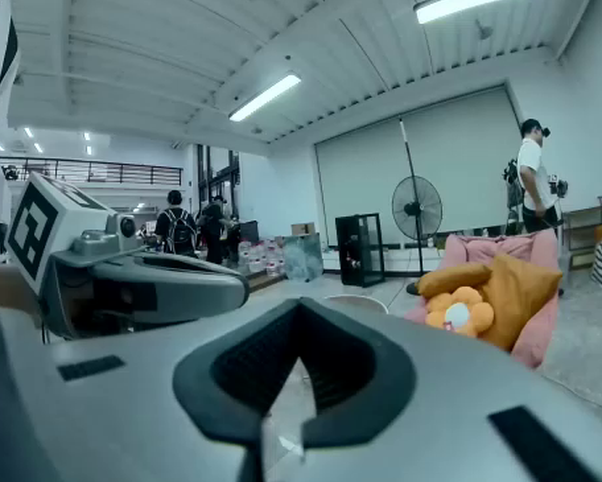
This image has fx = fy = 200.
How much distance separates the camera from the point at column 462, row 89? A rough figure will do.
roughly 183 cm
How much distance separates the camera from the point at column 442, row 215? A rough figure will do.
roughly 260 cm
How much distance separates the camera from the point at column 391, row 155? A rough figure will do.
roughly 289 cm
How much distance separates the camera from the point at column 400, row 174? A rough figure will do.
roughly 287 cm
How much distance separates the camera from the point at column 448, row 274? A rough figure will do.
roughly 87 cm
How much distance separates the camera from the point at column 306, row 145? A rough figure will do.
roughly 360 cm
